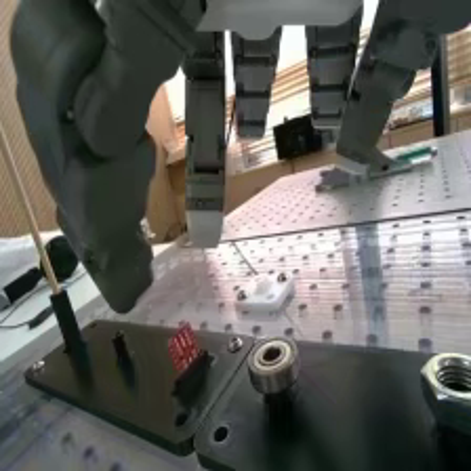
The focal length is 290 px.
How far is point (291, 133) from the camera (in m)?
2.55
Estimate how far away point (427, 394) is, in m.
0.10
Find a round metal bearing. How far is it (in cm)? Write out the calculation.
Location: (274, 364)
Endpoints: (249, 366), (299, 366)
Size in the image = 299 − 249 = 50 px
Actual size ≈ 2.3 cm
Depth = focal length × actual size / size in the image = 290 × 2.3 / 50 = 13.3 cm
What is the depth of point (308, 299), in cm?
21.5
